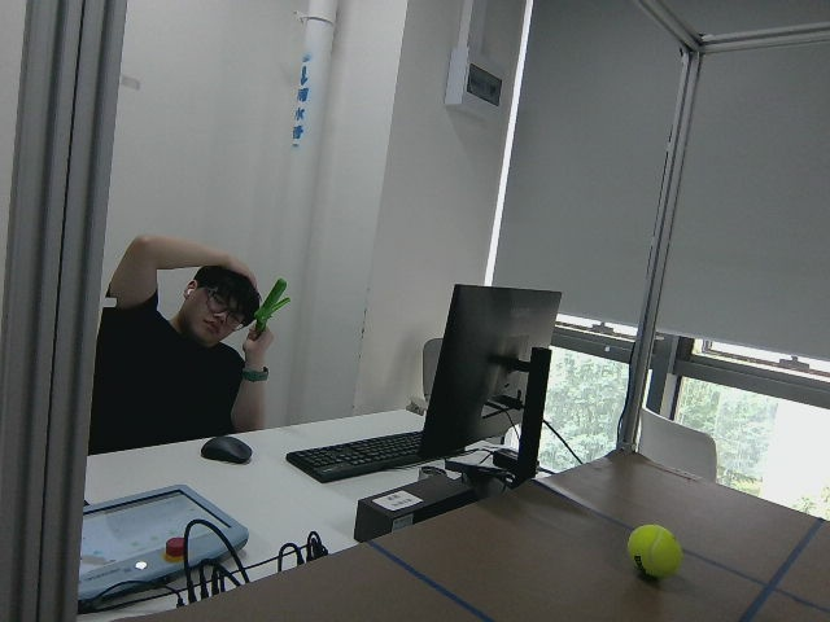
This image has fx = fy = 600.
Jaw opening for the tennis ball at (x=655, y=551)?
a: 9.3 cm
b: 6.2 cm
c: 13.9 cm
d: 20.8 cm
b

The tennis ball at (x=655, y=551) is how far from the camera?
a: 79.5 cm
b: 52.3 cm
a

